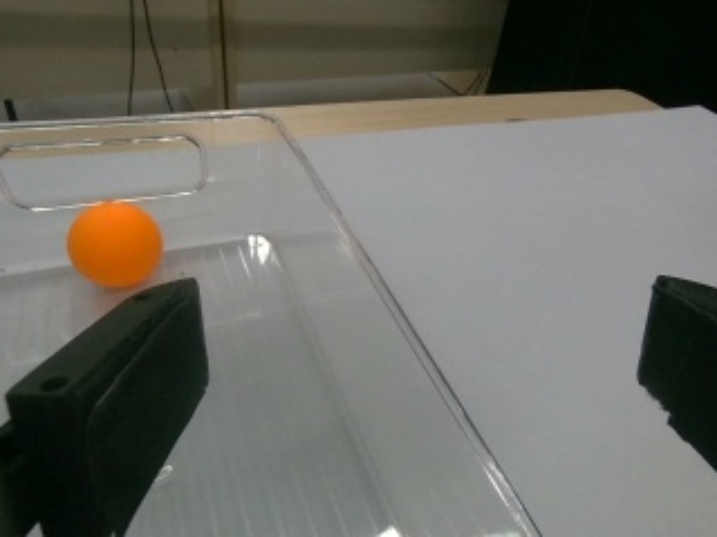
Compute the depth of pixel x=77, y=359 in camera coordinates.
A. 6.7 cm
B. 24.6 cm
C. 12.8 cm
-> A
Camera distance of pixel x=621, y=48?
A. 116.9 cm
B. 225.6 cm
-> A
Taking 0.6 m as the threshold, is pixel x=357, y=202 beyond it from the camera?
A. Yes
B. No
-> B
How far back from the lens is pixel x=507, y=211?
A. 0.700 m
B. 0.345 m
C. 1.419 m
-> B
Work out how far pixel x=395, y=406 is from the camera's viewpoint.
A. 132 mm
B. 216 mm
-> B
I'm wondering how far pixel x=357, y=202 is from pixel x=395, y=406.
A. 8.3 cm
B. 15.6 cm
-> B
